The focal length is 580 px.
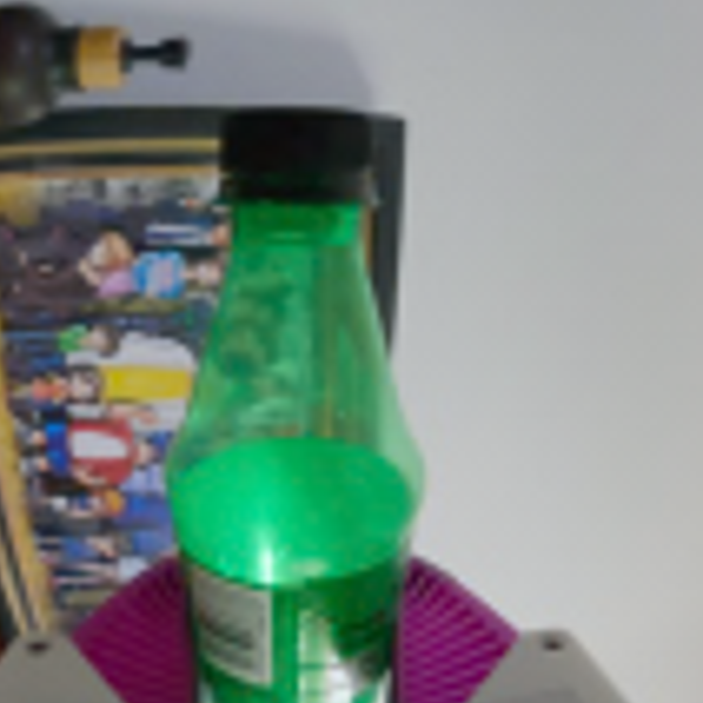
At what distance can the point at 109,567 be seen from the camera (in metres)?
0.441

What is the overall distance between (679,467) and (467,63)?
1.717ft

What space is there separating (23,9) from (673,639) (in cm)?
111.4

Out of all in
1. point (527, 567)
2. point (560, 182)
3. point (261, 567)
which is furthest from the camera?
point (527, 567)

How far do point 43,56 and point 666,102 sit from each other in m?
0.539

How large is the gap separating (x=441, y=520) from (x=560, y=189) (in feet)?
1.120

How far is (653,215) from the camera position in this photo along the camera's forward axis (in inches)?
20.07

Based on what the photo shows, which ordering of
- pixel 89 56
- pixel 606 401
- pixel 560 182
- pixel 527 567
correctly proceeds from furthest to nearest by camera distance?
pixel 527 567 → pixel 606 401 → pixel 560 182 → pixel 89 56

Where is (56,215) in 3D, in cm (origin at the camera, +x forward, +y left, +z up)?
(34.6, 19.7, 9.1)

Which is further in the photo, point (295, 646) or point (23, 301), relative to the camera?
point (23, 301)

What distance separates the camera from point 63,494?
40.7 centimetres

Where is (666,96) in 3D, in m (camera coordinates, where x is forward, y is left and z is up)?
(0.473, -0.321, 0.247)

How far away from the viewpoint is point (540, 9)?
0.429m

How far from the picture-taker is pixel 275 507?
9.7 centimetres

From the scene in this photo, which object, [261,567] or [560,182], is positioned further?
[560,182]

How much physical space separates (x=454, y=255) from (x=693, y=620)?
0.770 meters

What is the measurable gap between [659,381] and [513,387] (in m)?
0.188

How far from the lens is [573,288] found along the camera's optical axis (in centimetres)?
51.7

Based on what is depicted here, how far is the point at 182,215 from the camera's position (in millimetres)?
378

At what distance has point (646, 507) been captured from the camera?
63.0cm

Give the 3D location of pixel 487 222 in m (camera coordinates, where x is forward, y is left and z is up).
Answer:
(0.482, -0.118, 0.110)

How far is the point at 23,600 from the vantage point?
42.1cm
